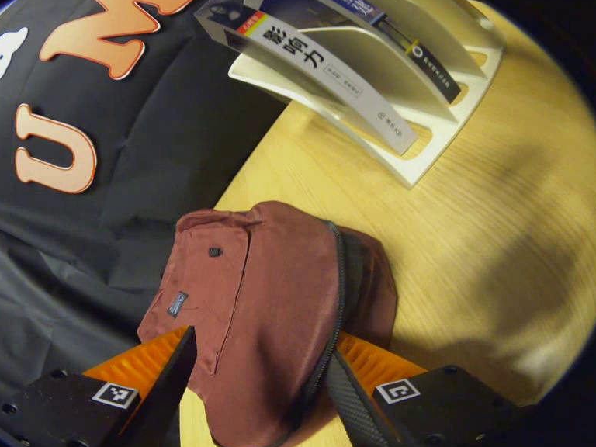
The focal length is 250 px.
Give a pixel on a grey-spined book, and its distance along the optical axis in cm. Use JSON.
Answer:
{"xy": [323, 75], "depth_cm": 12.7}

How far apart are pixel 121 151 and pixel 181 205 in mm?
228

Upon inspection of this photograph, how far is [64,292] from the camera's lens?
441mm

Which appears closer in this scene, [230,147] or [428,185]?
[428,185]

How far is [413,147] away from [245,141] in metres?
0.473

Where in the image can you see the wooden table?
(486, 202)

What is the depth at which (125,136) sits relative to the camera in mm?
425

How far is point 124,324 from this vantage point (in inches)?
20.14

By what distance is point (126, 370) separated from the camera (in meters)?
0.066

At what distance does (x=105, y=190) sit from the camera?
477 mm

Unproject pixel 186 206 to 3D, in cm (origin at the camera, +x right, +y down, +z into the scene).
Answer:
(-29.3, -5.5, 60.9)

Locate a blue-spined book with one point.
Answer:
(338, 12)

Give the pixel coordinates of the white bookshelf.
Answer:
[433,47]

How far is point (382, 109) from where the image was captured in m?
0.152

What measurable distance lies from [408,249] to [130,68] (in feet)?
1.902

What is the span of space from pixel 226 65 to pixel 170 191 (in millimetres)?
379

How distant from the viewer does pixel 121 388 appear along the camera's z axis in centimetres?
4.9

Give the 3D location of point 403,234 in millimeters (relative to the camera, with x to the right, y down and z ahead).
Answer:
(74, 8, 162)

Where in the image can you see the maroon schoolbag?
(262, 295)

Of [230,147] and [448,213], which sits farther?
[230,147]

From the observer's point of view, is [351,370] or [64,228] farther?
[64,228]

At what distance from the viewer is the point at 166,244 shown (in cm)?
64.2
